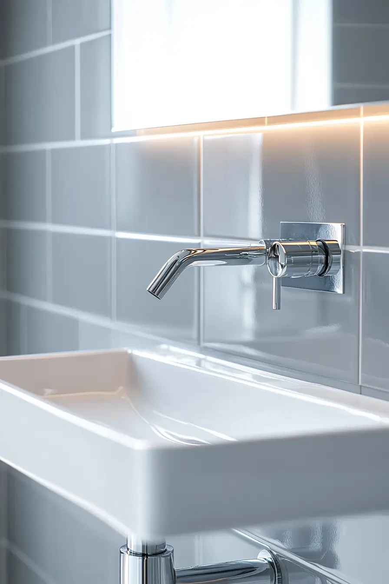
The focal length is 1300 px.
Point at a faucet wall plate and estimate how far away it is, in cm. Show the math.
Position in the image: (315, 235)
Edge pixels: (308, 222), (324, 291)
Apparent span = √((324 − 308)² + (291 − 222)²) = 71 px
Physical span ≈ 8.4 cm
Depth = focal length × physical span / apparent span = 1300 × 8.4 / 71 = 153.8 cm
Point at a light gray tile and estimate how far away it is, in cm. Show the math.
Position in the image: (285, 329)
Edge pixels: (203, 300), (357, 338)
Apparent span = √((357 − 203)² + (338 − 300)²) = 159 px
Physical span ≈ 19.7 cm
Depth = focal length × physical span / apparent span = 1300 × 19.7 / 159 = 161.1 cm
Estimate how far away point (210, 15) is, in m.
1.643
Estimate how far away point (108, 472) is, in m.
1.280
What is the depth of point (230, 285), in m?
1.739
